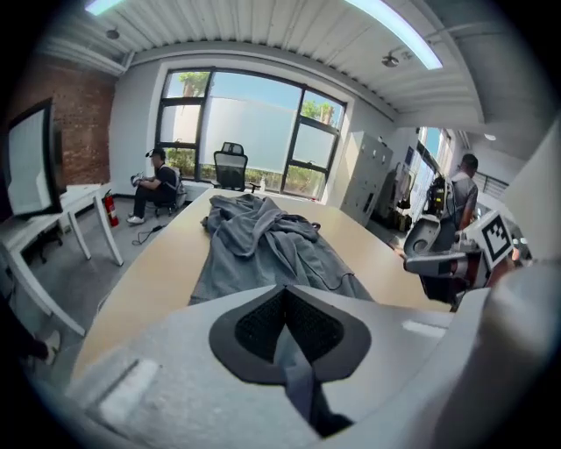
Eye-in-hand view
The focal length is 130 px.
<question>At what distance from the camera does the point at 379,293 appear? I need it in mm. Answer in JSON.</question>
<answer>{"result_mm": 308}</answer>
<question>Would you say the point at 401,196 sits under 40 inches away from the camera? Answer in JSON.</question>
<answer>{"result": false}</answer>
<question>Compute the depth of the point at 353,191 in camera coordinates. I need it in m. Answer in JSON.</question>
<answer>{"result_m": 2.073}</answer>
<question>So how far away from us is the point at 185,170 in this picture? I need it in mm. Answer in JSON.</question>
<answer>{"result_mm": 2105}</answer>
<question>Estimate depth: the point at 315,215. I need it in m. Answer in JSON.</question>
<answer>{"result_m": 0.779}</answer>
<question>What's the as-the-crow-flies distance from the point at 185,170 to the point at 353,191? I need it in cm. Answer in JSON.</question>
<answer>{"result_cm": 310.7}</answer>
